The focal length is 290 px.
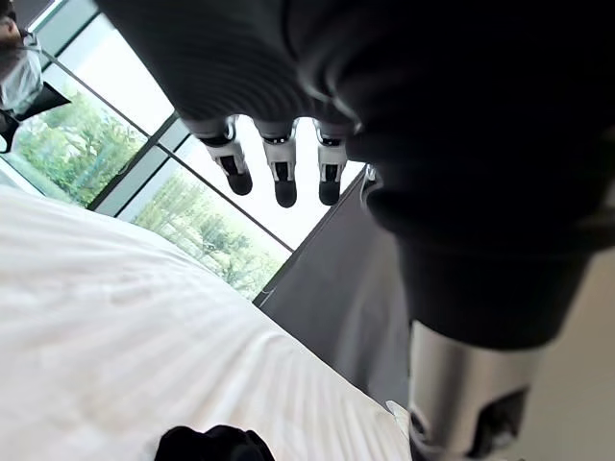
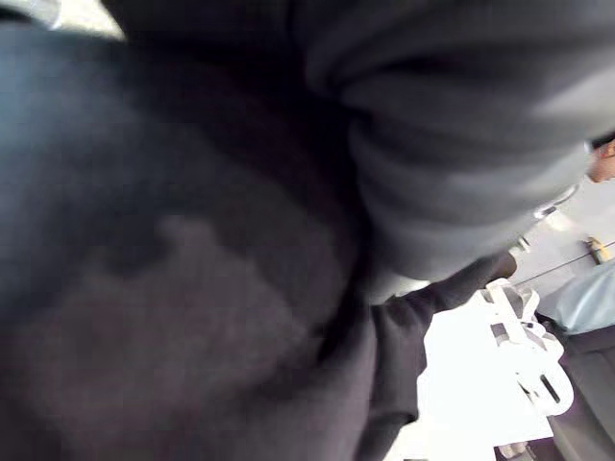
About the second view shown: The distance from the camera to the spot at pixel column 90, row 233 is 63mm.
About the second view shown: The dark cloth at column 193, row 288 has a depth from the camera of 64mm.
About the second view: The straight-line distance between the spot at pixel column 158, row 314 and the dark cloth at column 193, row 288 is 8mm.
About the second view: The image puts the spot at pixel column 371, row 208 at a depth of 72mm.
